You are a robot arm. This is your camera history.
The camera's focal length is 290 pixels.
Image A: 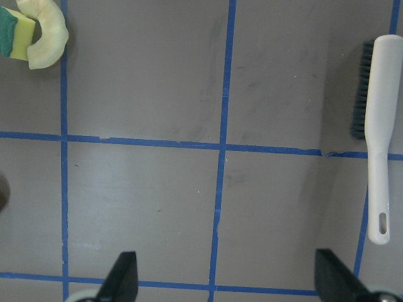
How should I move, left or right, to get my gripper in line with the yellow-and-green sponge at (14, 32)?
Left
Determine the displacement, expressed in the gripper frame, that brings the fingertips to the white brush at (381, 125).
22.4 centimeters right / 6.8 centimeters up / 23.7 centimeters forward
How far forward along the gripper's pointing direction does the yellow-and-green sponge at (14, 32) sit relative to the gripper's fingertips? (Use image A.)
24.6 centimeters
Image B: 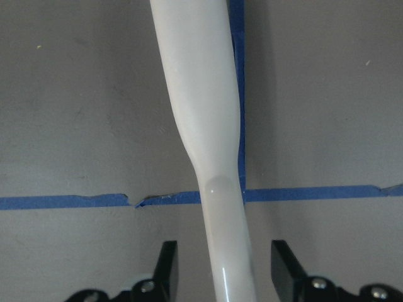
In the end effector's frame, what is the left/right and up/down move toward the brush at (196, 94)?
1.5 centimeters left / 8.8 centimeters up
